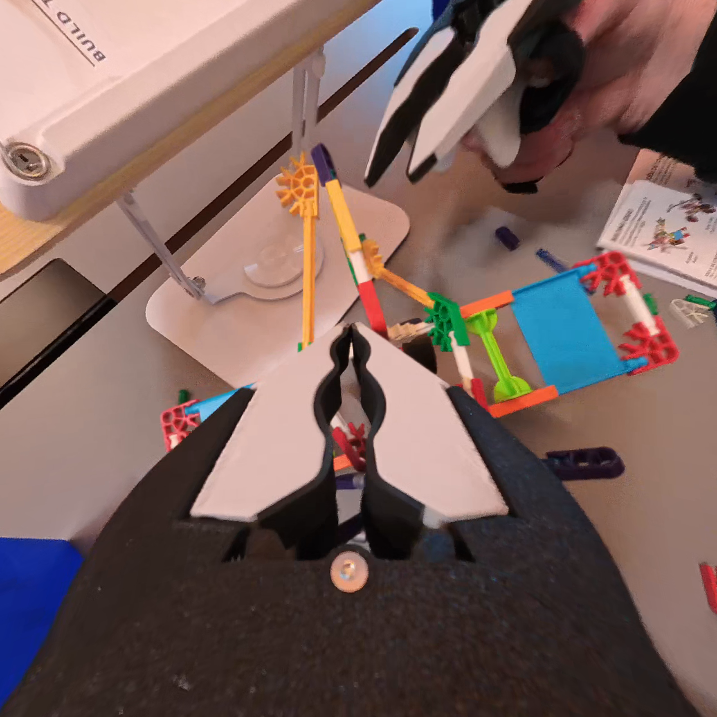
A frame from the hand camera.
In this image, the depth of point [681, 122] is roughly 0.225 m.
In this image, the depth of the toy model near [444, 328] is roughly 0.156 m.
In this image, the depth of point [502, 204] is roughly 0.312 m.
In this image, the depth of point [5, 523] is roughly 0.236 m.
